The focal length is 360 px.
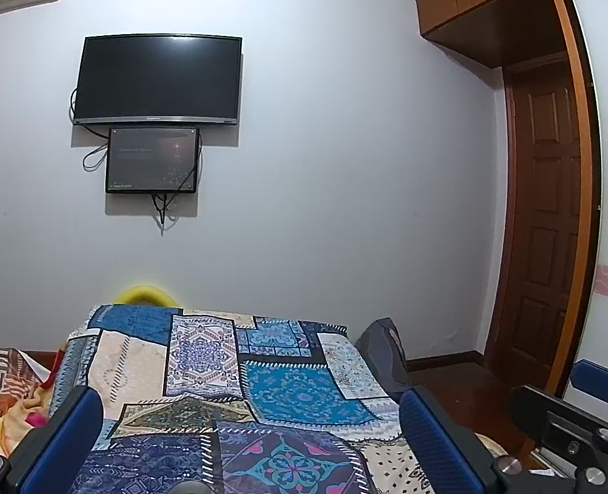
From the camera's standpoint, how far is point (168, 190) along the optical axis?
1.428m

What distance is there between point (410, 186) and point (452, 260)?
543 millimetres

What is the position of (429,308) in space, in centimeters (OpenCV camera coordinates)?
(77.4, 35.7, 206.1)

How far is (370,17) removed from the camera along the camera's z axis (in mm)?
1726

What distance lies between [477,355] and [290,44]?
2264 millimetres

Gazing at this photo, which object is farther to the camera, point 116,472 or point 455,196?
point 455,196

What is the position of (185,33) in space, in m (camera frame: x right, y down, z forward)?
(-0.498, -1.006, 1.369)

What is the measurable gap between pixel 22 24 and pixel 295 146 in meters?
1.605

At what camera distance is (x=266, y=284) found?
5.579 feet

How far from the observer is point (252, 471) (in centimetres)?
38.5

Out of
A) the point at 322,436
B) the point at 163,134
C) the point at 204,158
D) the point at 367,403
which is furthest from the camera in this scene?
the point at 204,158

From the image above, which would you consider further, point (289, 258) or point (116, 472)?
point (289, 258)

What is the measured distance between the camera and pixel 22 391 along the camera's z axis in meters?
0.710

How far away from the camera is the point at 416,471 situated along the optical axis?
0.407m

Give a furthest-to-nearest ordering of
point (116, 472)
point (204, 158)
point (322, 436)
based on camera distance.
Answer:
point (204, 158) → point (322, 436) → point (116, 472)

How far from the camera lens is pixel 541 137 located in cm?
176.9

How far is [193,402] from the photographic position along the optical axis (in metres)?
0.582

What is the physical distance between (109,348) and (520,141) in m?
2.430

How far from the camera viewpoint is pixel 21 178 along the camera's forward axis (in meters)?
1.241

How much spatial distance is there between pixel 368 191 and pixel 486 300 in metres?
1.194

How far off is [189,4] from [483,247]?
221.6 cm

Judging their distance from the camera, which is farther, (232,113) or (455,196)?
(455,196)

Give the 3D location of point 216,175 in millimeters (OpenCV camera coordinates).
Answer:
(-389, -332, 1561)
